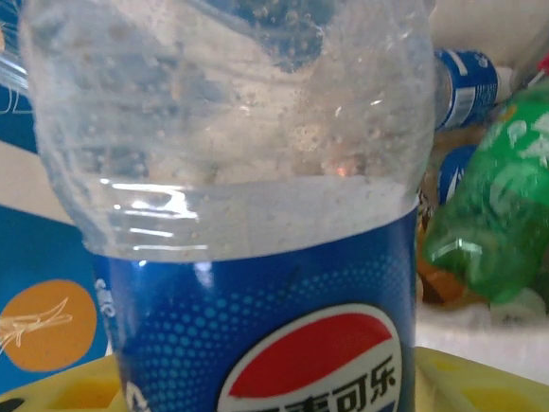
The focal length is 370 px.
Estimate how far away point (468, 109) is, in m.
0.282
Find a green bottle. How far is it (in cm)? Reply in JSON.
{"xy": [489, 237], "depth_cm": 19.1}
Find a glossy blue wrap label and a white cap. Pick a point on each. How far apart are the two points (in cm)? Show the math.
Glossy blue wrap label: at (275, 354), depth: about 4.9 cm
White cap: at (504, 73), depth: about 32.2 cm
Difference in the image plane: about 24.2 cm
Depth difference = 32.2 - 4.9 = 27.3 cm
Distance = sqrt(difference in the image plane^2 + depth difference^2) = sqrt(24.2^2 + 27.3^2) = 36.5 cm
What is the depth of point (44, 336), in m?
0.661
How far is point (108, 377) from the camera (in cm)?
7.2
